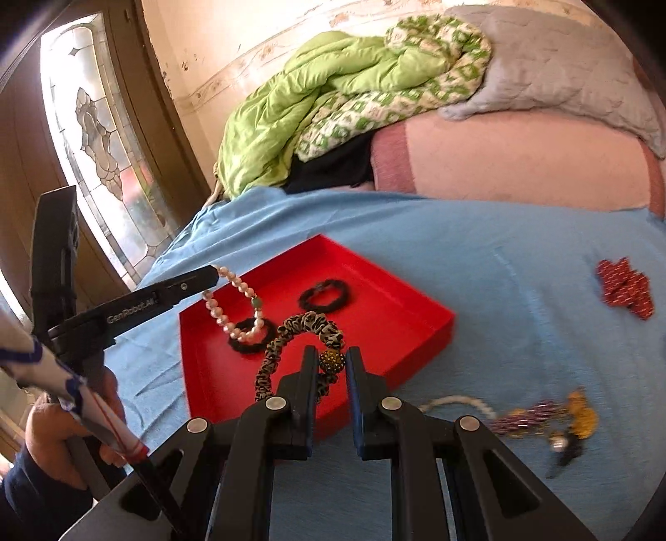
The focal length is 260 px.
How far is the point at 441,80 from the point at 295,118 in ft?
1.212

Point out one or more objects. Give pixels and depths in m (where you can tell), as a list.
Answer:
- red tray [396,291]: 0.259 m
- leopard-print scrunchie [291,329]: 0.136 m
- pearl bracelet [233,308]

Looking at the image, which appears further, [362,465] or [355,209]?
[355,209]

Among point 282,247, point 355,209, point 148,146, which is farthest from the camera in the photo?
point 148,146

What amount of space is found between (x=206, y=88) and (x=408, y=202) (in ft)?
3.421

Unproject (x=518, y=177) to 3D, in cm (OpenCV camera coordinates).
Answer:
(36.8, -21.2, 36.1)

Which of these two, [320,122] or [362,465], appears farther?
[320,122]

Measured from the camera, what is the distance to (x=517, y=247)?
0.892 ft

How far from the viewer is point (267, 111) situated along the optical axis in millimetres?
532

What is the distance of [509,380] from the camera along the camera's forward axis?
6.28 inches

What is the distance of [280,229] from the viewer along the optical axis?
1.615 ft

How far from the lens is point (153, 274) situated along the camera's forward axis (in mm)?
505

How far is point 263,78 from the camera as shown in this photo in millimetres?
689

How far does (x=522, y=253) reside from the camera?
0.855ft

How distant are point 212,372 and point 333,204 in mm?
395

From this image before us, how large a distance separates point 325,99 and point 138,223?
0.842 m

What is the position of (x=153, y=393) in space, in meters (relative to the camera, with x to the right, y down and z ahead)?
(-0.217, 0.132, 0.243)

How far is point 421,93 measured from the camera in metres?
0.383
